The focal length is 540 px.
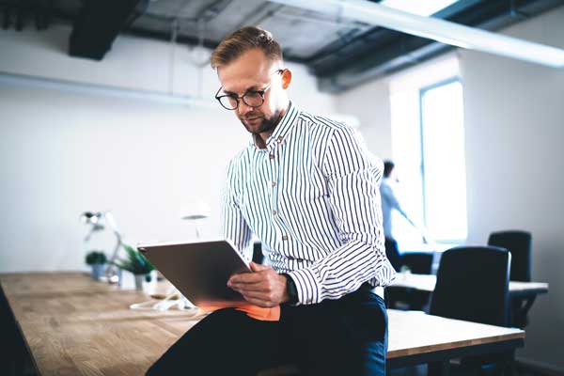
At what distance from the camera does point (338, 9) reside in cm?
346

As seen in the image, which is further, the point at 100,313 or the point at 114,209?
the point at 114,209

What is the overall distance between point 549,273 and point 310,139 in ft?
13.4

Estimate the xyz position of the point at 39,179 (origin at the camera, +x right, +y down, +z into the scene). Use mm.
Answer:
(-2639, -97, 5918)

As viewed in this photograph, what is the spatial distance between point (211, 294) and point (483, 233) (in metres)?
4.53

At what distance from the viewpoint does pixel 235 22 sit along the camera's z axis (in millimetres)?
6082

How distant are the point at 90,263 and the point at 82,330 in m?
3.07

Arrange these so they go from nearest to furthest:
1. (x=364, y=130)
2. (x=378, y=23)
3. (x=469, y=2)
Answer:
(x=378, y=23) → (x=469, y=2) → (x=364, y=130)

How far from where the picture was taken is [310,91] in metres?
7.59

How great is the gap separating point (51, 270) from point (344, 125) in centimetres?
535

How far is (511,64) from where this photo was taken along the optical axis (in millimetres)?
5152

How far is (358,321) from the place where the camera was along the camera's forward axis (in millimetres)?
1239

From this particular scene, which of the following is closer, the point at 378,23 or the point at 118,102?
the point at 378,23

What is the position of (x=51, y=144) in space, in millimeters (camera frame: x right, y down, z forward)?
(-2551, -483, 6000)

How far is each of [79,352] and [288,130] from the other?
87cm

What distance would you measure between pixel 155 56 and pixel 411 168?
11.1 feet

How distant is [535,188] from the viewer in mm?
4867

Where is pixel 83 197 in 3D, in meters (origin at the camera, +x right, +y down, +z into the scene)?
(-2.23, 0.11, 6.10)

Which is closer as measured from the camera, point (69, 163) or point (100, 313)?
point (100, 313)

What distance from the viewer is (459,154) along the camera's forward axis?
6.00m

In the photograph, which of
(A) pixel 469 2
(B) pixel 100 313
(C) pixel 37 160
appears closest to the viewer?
(B) pixel 100 313

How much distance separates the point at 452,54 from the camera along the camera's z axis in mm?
5816

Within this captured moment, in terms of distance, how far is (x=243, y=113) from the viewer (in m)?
1.45
